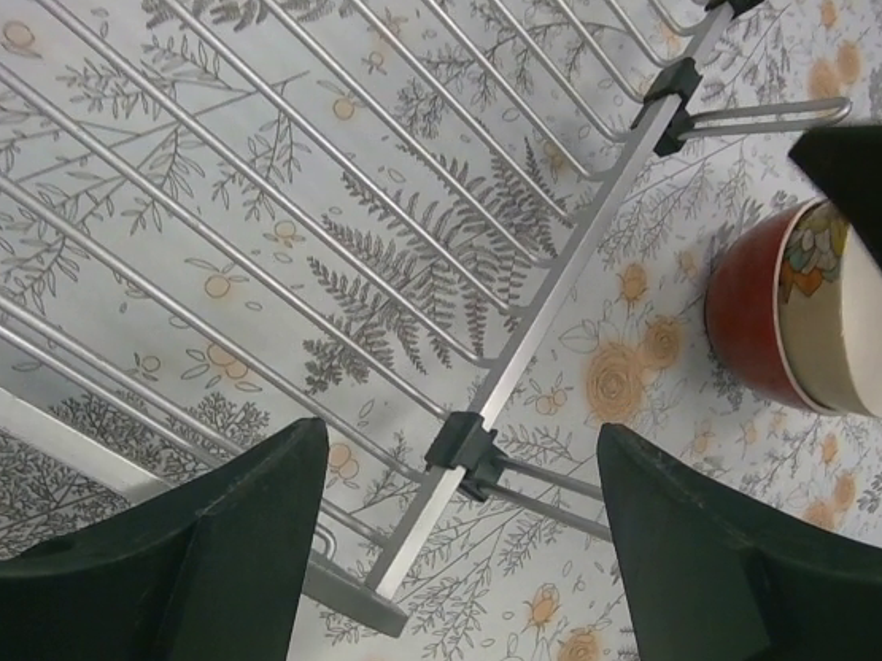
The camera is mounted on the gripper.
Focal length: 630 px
Operator: From the camera's perspective, does the hand sit right or left of the red bowl @ (741, 301)?
Robot: left
Operator: Moving 70 millimeters along the pointing direction, do the gripper's fingertips undershoot the red bowl @ (741, 301)?
Robot: yes
Operator: Looking at this shot, are the fingertips on the left side of the beige bowl @ (851, 339)?
Robot: yes
